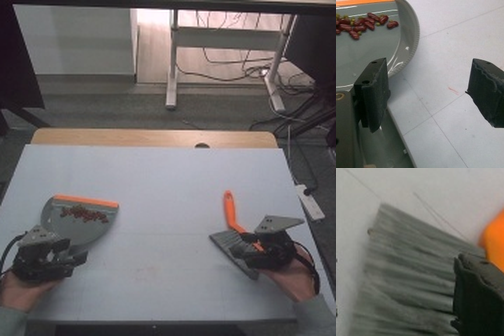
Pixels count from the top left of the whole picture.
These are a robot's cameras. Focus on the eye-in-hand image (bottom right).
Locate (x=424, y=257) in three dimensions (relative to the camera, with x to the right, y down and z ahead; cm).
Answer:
(0.2, 0.3, 16.5)

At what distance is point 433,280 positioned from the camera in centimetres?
15.9

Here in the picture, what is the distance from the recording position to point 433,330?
5.74 inches

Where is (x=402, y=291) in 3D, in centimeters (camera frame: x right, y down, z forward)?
(-1.0, 2.1, 15.3)

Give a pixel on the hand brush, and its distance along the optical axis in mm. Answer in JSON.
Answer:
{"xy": [420, 320], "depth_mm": 147}

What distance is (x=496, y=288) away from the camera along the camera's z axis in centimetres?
8.1

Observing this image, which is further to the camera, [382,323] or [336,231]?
[336,231]

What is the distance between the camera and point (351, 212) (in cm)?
17.6

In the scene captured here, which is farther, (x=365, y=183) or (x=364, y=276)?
(x=365, y=183)

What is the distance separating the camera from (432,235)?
173mm

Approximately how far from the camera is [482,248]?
0.17 metres

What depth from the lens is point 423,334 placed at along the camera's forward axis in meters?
0.14

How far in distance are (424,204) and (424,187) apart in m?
0.01

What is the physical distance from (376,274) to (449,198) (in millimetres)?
71

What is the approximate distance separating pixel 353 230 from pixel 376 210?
0.066 feet

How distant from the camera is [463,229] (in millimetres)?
178

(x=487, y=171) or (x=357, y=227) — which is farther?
(x=487, y=171)
